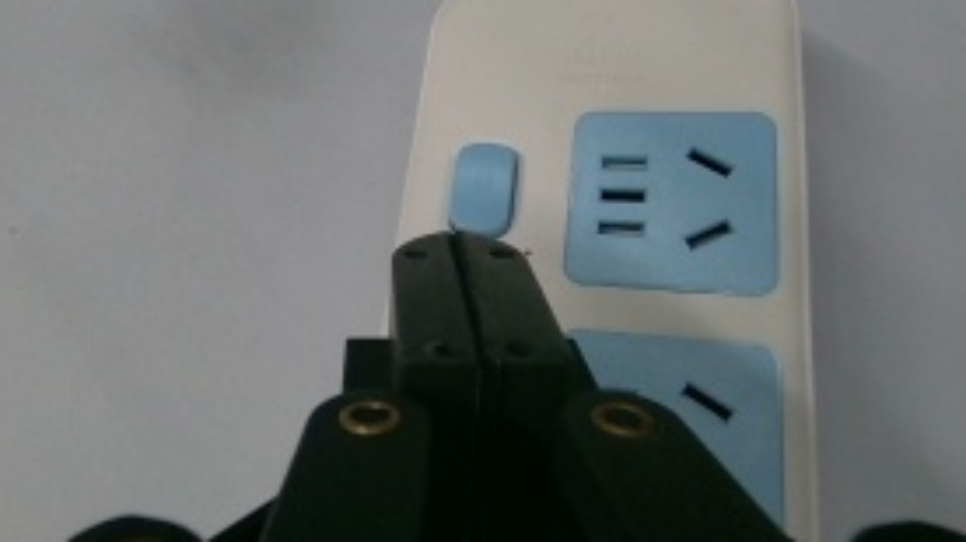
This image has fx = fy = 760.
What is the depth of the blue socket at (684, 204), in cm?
12.5
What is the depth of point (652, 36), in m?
0.145
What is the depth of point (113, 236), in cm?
19.7
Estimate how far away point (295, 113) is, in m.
0.195
